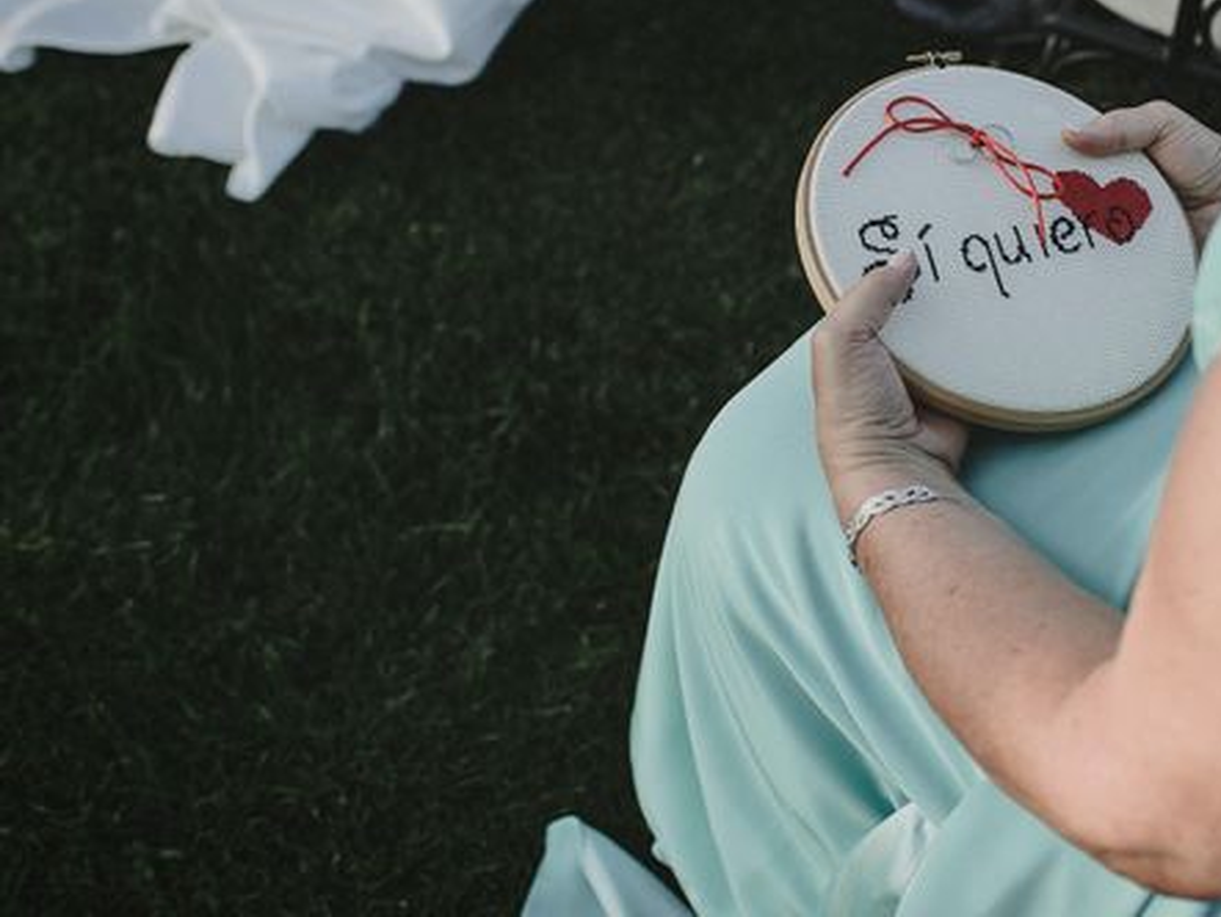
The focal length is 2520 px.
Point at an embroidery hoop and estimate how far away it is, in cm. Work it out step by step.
Pixel: (998, 197)
Edges: (830, 120), (1180, 360)
Span in the image = sqrt((1180 - 830)**2 + (360 - 120)**2) = 424 px
Physical span ~ 18.9 cm
Distance = focal length * physical span / span in the image = 2520 * 18.9 / 424 = 112.3 cm
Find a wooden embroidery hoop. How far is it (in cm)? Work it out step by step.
Pixel: (910, 374)
Edges: (813, 145), (1109, 418)
Span in the image = sqrt((1109 - 813)**2 + (418 - 145)**2) = 403 px
Physical span ~ 17.0 cm
Distance = focal length * physical span / span in the image = 2520 * 17.0 / 403 = 106.3 cm
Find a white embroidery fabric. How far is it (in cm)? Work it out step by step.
Pixel: (998, 255)
Edges: (830, 122), (1164, 374)
Span in the image = sqrt((1164 - 830)**2 + (374 - 122)**2) = 418 px
Physical span ~ 18.5 cm
Distance = focal length * physical span / span in the image = 2520 * 18.5 / 418 = 111.5 cm
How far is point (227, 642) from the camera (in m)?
1.44
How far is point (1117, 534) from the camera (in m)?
1.04
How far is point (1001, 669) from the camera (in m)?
0.93
